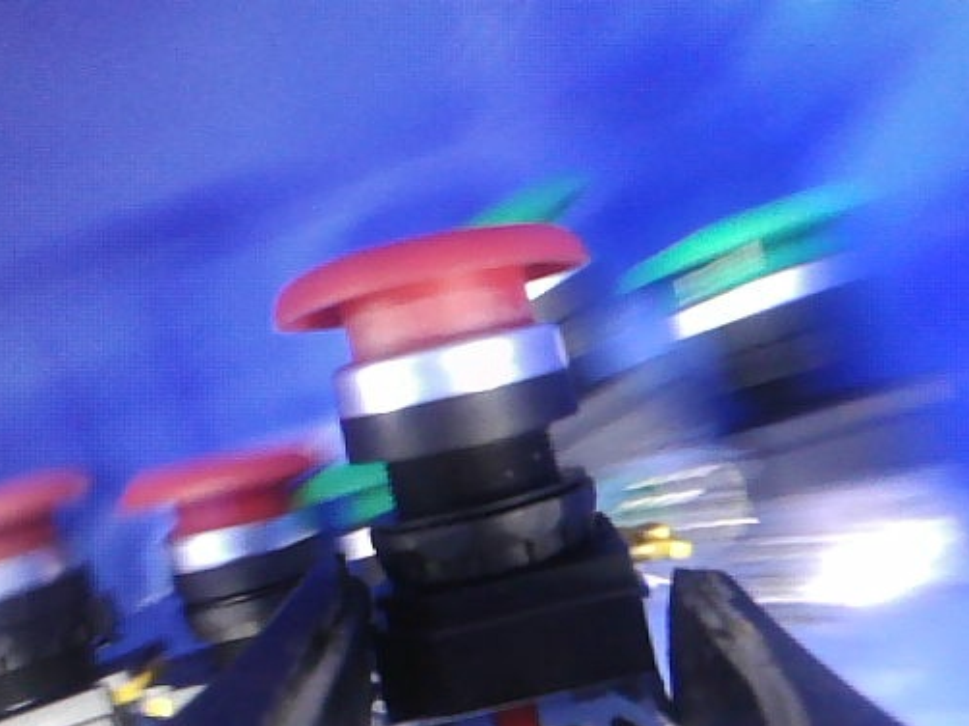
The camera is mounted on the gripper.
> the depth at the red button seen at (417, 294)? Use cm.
approx. 11.3 cm
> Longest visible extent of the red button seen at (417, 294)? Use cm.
approx. 4.0 cm
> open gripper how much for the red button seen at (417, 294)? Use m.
approx. 0.012 m
